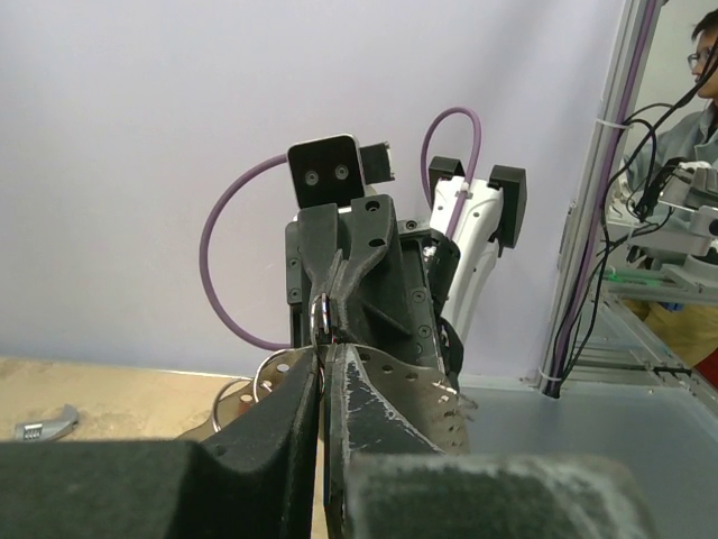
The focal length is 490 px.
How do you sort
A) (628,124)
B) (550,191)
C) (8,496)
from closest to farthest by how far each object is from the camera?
(8,496)
(628,124)
(550,191)

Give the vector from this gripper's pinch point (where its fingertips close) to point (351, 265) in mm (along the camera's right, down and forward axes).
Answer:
(6, -27, 51)

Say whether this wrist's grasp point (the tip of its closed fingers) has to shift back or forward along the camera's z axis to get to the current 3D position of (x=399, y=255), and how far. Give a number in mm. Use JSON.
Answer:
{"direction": "forward", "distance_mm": 88}

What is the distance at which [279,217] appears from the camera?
71.2cm

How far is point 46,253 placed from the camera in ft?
2.45

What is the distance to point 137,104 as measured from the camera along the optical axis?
2.167 feet

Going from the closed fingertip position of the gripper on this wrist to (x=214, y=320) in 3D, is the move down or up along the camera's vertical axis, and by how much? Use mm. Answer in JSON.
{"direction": "down", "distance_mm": 57}

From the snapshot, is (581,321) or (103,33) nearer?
(103,33)

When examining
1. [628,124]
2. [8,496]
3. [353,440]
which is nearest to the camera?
[8,496]

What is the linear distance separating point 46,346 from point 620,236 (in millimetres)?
937

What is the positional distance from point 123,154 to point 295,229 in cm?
53.5

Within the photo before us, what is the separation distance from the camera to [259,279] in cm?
75.0

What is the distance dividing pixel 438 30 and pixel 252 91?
0.26 meters

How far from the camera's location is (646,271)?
127.6cm

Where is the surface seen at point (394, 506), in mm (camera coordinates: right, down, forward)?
(2, 16, 32)

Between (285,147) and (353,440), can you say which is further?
(285,147)

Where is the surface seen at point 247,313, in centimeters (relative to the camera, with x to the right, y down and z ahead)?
(-17.9, 7.1, 77.2)

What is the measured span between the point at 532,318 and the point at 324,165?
57.8 cm

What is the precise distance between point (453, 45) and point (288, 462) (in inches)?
25.69

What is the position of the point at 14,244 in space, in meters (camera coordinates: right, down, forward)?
(-0.538, -0.039, 0.743)

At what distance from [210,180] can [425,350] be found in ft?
1.83

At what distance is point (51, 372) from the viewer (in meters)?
0.73

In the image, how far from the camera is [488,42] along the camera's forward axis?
62.2 centimetres

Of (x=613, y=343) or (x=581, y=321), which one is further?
(x=613, y=343)

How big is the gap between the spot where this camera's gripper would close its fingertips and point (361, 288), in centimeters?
5.5

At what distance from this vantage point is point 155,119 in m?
0.67

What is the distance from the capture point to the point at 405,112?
65.5 cm
